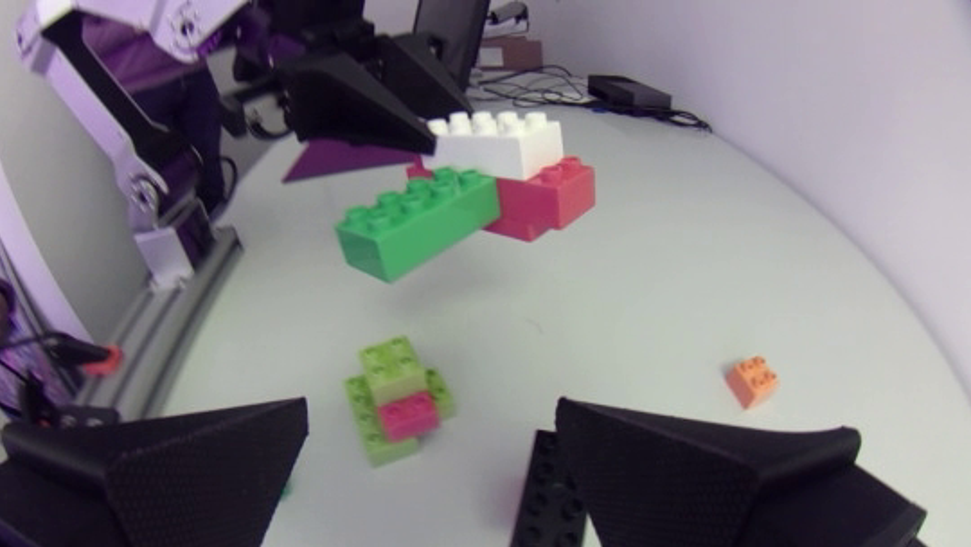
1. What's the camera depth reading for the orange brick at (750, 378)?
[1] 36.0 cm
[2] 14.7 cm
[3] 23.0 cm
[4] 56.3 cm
3
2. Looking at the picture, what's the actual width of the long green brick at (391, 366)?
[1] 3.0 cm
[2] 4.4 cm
1
